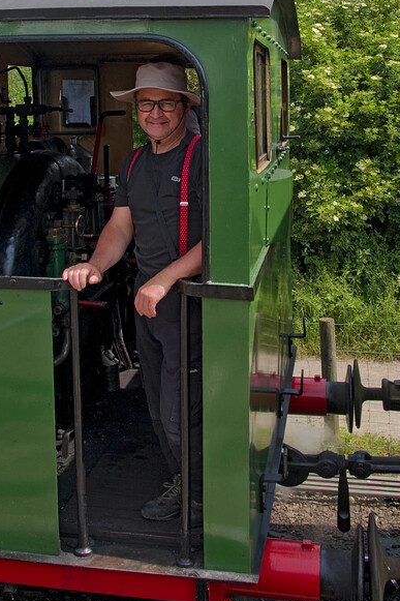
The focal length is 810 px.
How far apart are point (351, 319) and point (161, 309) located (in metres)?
5.50

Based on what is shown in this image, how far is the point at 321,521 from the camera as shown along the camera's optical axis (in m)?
5.11

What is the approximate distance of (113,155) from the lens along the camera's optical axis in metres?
5.40

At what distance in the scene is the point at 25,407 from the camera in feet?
10.1

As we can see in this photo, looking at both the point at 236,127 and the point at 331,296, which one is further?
the point at 331,296

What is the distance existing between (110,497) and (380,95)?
685 centimetres

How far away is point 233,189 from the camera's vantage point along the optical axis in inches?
109

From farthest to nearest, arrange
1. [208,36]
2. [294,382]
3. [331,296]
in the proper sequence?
[331,296], [294,382], [208,36]

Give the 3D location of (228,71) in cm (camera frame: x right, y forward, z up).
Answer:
(10, 268, 77)

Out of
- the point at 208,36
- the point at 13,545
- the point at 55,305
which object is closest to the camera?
the point at 208,36

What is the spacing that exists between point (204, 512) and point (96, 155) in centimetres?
278

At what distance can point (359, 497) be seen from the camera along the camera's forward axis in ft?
17.6

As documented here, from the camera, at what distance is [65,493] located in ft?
12.0

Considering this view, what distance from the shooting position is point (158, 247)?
322cm

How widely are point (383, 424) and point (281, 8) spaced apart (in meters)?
3.44

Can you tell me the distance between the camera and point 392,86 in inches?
358

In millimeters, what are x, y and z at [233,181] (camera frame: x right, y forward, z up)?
(113, 2753, 406)

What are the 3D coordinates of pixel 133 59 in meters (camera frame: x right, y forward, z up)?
(-0.42, 5.02, 1.51)

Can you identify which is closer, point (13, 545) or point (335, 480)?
point (13, 545)

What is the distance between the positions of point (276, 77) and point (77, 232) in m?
1.38

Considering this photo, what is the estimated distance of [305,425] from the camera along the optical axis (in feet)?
20.7

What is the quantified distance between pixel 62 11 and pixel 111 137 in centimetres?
260

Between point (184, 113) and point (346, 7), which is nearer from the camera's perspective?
point (184, 113)
